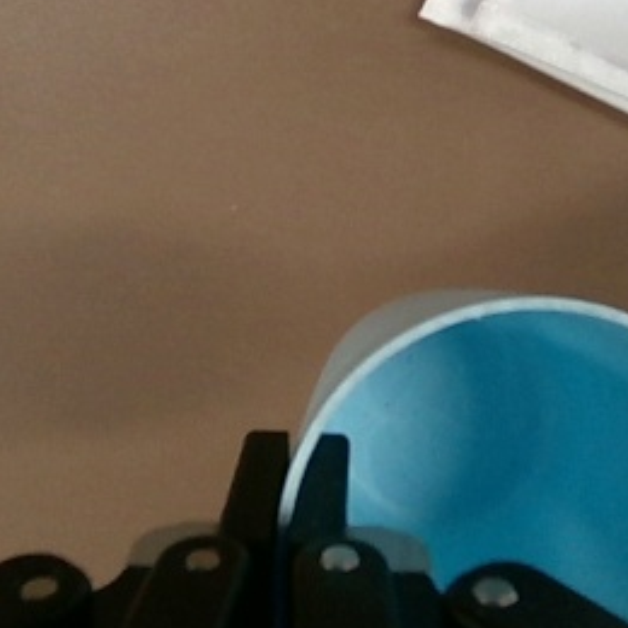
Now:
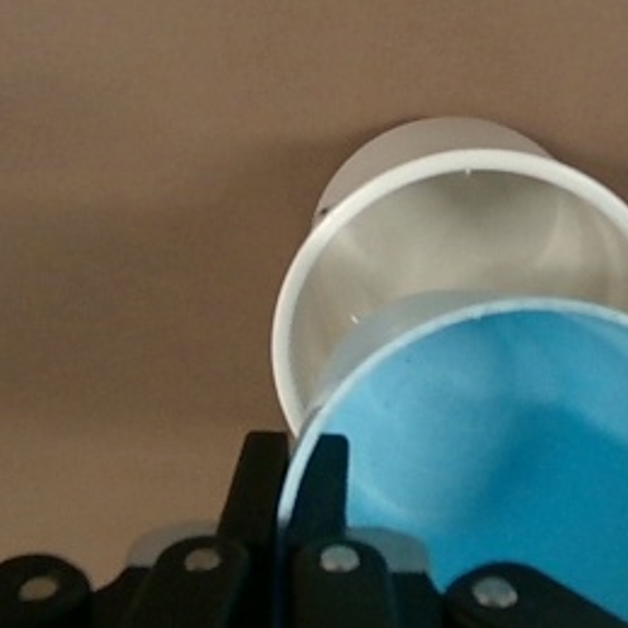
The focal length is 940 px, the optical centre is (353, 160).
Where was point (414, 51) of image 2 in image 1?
out of view
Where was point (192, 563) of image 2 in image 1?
on the gripper
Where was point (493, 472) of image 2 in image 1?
moved
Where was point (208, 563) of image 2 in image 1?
on the gripper
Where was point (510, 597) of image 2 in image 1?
on the gripper
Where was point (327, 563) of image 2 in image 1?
on the gripper
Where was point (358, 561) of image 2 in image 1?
on the gripper
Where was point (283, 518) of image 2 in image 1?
on the gripper
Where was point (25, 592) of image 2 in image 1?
on the gripper
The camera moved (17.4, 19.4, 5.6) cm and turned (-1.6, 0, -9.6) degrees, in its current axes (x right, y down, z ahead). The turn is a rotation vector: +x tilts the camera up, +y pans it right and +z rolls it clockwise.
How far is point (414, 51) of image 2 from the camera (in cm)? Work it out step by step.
In image 1: out of view, so can't triangulate
Estimated depth ~ 28.8 cm
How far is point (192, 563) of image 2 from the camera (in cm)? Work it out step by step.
In image 1: it moves with the camera, so can't triangulate
Estimated depth ~ 11.7 cm
